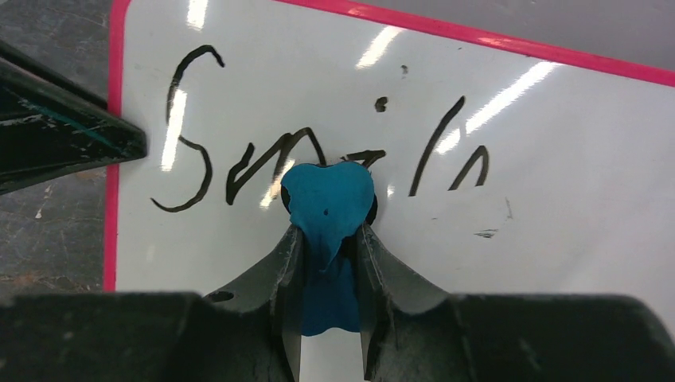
- pixel (41, 53)/pixel (456, 75) closer to camera: pixel (456, 75)
- pixel (608, 236) camera range: 157 mm
- farthest of pixel (635, 90) and pixel (338, 356): pixel (338, 356)
- camera-to-pixel (133, 90) distance: 148 mm
